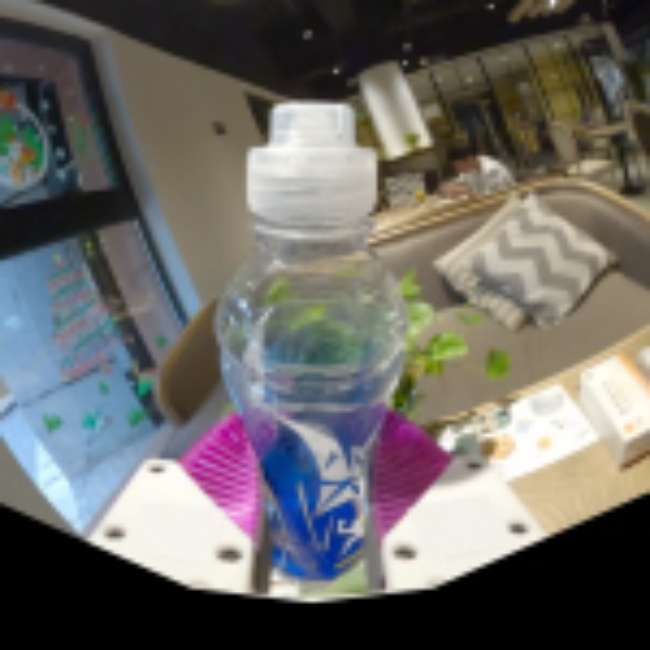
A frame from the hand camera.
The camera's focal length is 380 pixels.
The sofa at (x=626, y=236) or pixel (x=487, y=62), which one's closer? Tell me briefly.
The sofa at (x=626, y=236), I think.
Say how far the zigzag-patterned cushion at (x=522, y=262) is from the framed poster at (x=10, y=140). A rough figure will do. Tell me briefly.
roughly 1.9 m
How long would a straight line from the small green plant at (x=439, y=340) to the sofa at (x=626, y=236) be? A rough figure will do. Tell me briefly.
Estimated: 1.1 m.
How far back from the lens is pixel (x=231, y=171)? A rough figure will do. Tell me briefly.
Looks like 2.5 m.
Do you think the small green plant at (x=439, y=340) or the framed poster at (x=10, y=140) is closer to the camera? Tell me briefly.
The small green plant, by the look of it.
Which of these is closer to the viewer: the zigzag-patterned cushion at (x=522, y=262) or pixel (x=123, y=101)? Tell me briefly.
The zigzag-patterned cushion at (x=522, y=262) is closer.
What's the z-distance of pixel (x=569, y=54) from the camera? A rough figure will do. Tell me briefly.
Maybe 4.2 m.
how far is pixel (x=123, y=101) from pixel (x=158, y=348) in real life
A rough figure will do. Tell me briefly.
Just about 1.2 m.
